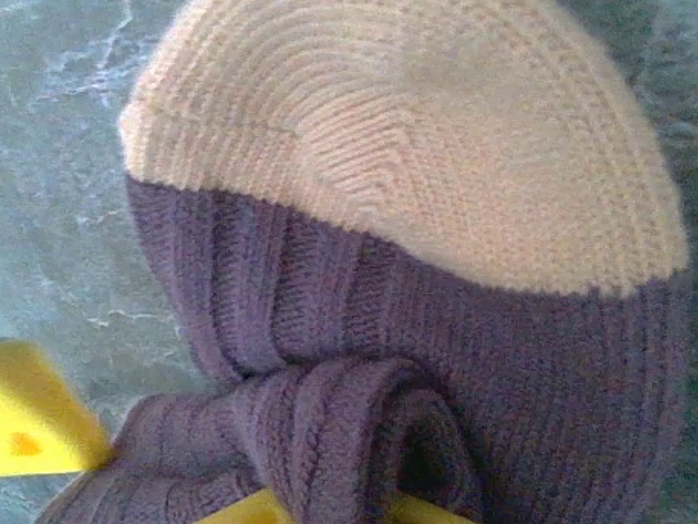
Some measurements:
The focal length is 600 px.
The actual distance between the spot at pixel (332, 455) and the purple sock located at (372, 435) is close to 0.6 centimetres.
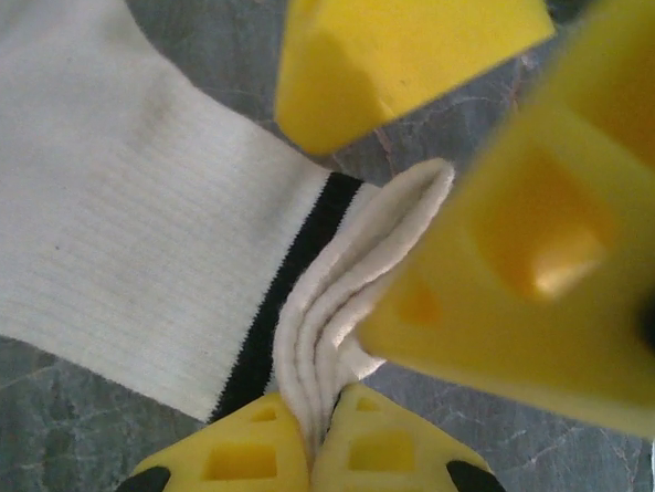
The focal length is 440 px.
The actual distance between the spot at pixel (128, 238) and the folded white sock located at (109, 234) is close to 0.4 centimetres.
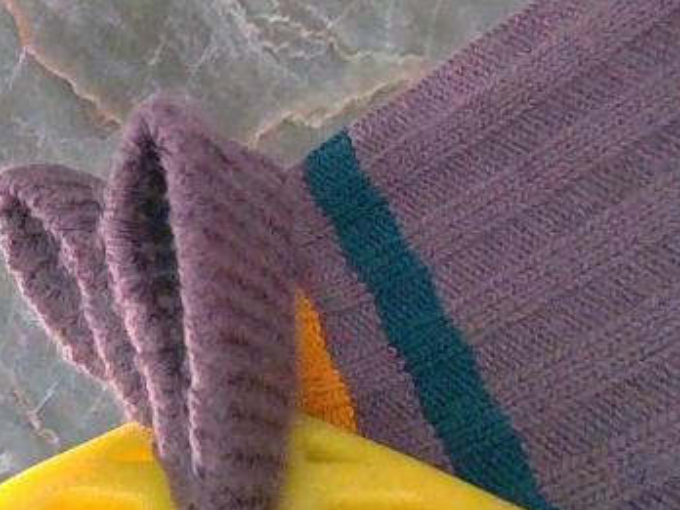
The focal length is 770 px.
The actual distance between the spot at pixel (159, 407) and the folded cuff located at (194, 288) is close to 1.1 centimetres.
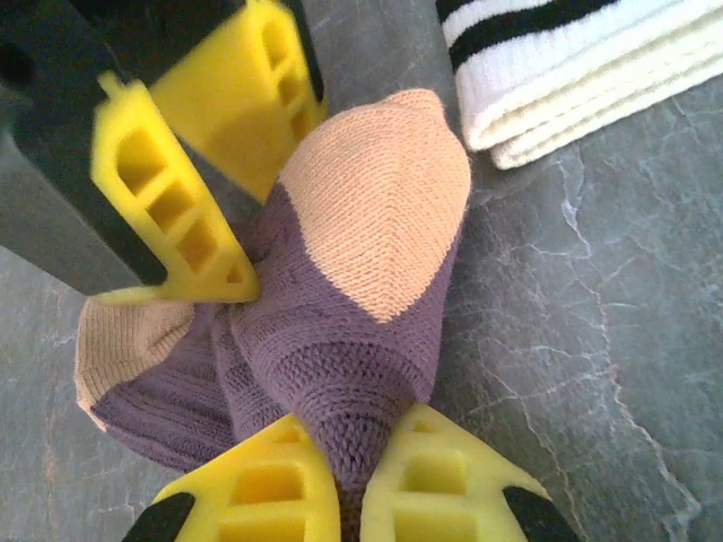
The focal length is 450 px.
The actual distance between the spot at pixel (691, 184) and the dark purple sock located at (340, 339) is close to 7.9 centimetres.
